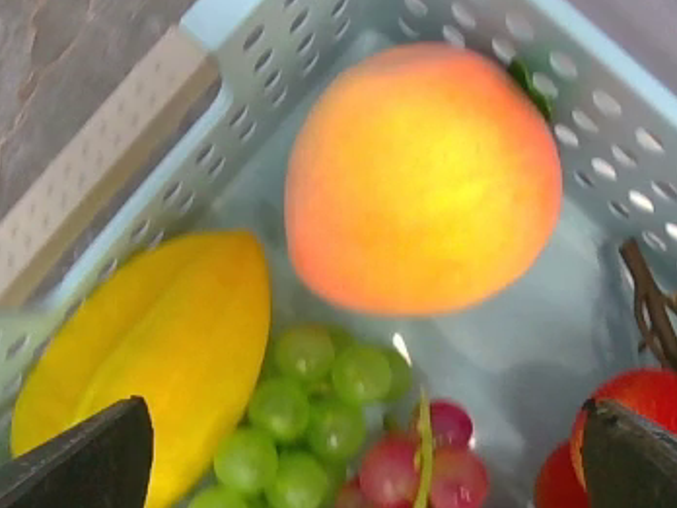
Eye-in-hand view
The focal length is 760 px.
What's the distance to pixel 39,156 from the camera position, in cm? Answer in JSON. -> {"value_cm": 26.7}
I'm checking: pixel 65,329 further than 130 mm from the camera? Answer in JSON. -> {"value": true}
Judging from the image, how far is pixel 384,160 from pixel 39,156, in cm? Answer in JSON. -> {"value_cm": 13.6}
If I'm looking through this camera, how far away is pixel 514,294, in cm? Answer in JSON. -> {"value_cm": 26.0}
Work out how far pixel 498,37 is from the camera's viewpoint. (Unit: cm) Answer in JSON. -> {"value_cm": 20.9}
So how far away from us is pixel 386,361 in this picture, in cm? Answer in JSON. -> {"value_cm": 22.8}
